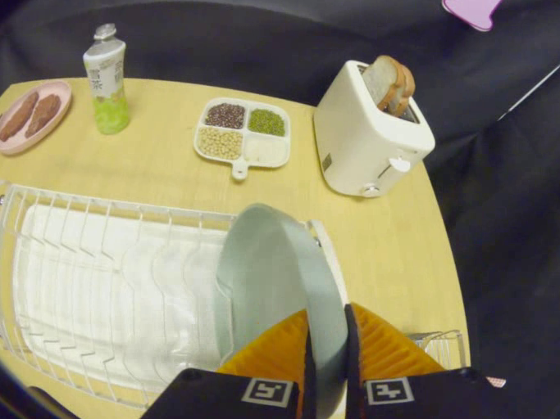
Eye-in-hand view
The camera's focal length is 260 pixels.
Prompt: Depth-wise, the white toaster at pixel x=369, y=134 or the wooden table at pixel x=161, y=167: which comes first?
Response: The white toaster.

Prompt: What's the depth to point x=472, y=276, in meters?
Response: 0.644 m.

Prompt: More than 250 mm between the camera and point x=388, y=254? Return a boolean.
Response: True

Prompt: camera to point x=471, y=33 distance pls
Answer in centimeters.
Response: 35.8 cm.

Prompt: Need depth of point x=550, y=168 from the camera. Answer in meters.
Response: 0.420 m.

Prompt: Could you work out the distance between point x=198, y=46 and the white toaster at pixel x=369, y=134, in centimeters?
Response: 44.5 cm.

